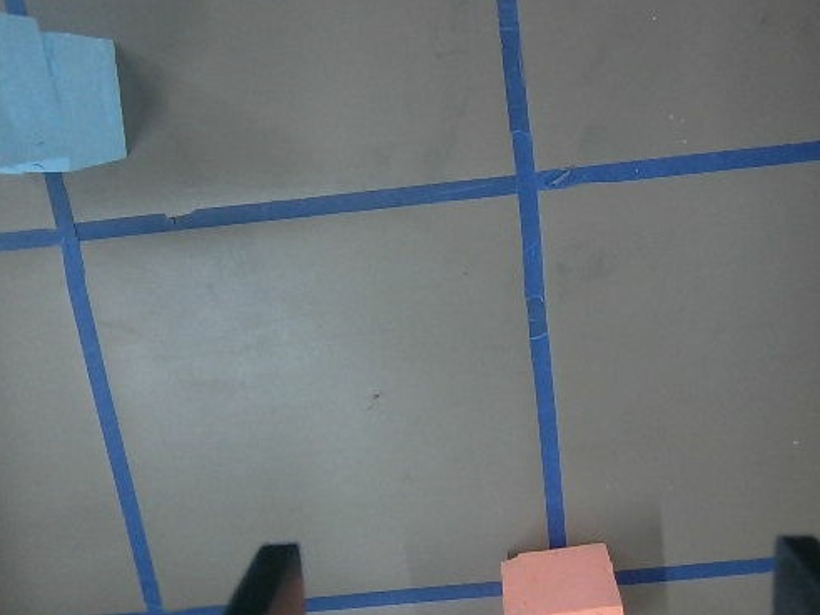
Operator: What's the left-right separation from the fingertips to the block @ (x=563, y=610)? No need to be exact.
Robot: 0.03 m to the right.
Operator: Report the block @ (x=563, y=610)'s offset above or below the gripper's aim line in the tool frame. No need to be exact.
Robot: 0.14 m down.
Operator: Range to the block @ (x=563, y=610)? No need to be exact.
Robot: 0.40 m.
